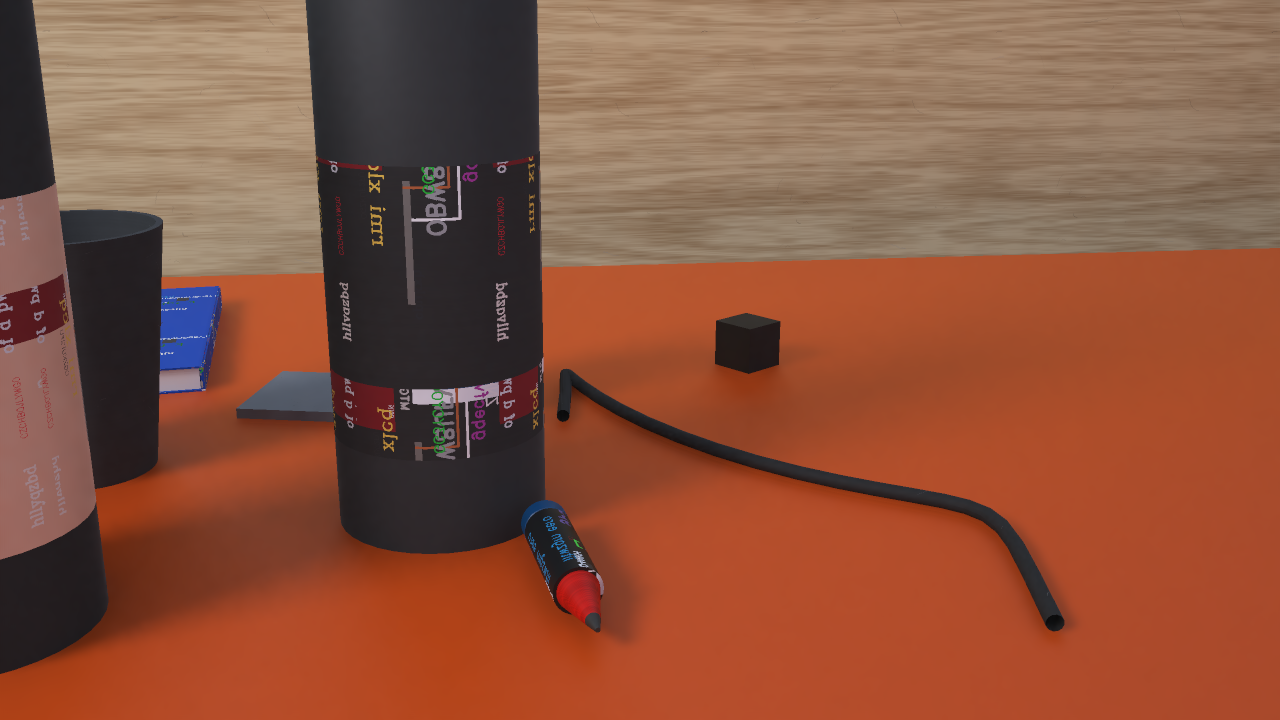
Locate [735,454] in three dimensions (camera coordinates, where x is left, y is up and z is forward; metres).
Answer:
(-0.045, -0.045, 0.600)

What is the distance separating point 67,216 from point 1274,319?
2.494ft

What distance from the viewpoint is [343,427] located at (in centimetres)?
50.9

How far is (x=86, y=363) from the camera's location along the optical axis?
54.6 cm

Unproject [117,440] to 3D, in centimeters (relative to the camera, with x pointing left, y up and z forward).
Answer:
(23.5, -3.6, 56.7)

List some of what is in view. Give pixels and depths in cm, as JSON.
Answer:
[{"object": "marker", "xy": [564, 562], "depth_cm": 45.8}]

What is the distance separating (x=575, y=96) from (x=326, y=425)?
564mm

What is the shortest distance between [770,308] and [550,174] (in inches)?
13.42

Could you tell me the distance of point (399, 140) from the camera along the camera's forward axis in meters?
0.459

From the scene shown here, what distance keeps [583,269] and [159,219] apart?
46.2 centimetres

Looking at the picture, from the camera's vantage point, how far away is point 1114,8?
3.891 ft

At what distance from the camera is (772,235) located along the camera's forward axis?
3.936 feet

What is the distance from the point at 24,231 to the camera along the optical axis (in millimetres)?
398

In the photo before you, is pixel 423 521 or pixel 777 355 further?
pixel 777 355

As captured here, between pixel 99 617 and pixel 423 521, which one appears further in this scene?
pixel 423 521

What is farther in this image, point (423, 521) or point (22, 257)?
point (423, 521)

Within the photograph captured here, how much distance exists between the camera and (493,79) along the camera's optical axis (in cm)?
46.4

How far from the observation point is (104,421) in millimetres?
560
